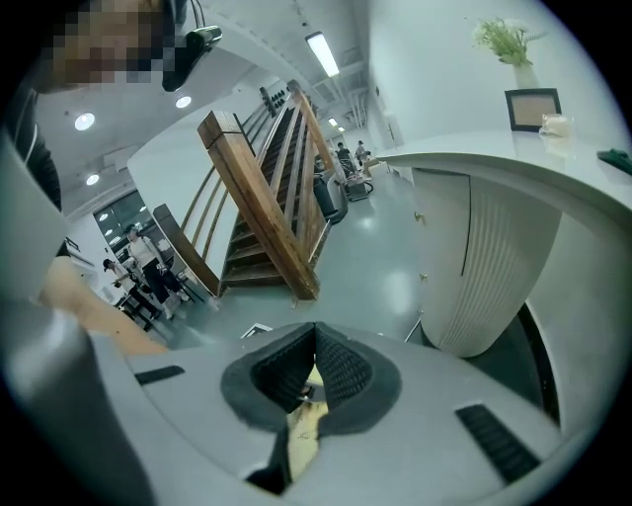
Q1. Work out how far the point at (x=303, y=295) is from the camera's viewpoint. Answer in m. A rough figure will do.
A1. It's roughly 1.05 m from the lens.

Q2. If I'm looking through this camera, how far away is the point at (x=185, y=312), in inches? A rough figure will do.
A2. Around 65 in.

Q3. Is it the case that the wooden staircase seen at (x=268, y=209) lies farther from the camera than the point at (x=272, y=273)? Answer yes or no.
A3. No

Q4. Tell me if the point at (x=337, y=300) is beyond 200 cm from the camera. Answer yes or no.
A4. No

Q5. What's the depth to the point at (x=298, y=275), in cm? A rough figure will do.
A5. Approximately 93 cm.

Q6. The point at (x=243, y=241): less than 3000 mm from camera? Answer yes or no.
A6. Yes

